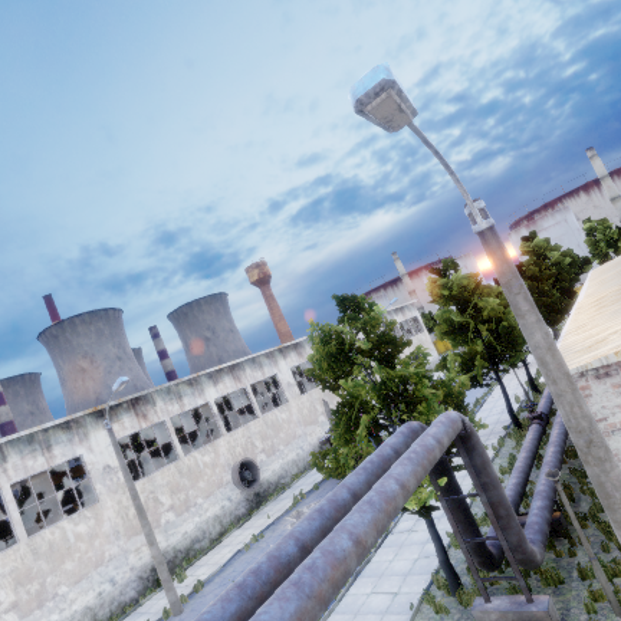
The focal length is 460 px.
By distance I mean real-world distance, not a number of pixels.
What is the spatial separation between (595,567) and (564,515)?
4.83 meters

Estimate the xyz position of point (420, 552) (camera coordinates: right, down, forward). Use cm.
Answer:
(386, 877, 1669)

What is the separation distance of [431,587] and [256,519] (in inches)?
643

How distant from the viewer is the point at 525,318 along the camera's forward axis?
6.54m

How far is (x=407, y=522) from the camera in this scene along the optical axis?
64.1ft

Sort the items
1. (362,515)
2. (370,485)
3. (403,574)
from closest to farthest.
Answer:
(362,515)
(370,485)
(403,574)

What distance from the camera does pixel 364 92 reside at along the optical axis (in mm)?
4881

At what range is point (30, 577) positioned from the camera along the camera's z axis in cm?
1862

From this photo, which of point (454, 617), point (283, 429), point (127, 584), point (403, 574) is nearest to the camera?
point (454, 617)

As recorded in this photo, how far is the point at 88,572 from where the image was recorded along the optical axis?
2055 cm

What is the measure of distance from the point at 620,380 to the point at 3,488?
2343cm

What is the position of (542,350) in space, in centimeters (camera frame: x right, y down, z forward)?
(304, 56, 648)

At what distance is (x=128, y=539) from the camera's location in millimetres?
22720

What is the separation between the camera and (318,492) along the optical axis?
2898cm

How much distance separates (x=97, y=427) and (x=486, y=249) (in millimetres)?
23341

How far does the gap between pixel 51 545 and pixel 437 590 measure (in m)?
17.0

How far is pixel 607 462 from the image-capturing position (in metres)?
6.27

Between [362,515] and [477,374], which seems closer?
[362,515]

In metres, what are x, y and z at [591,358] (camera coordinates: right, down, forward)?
(6.91, 1.26, 12.28)

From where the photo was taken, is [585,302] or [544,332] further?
[585,302]

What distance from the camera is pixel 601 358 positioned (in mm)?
11919

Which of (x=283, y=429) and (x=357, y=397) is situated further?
(x=283, y=429)

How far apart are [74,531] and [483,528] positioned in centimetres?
1828
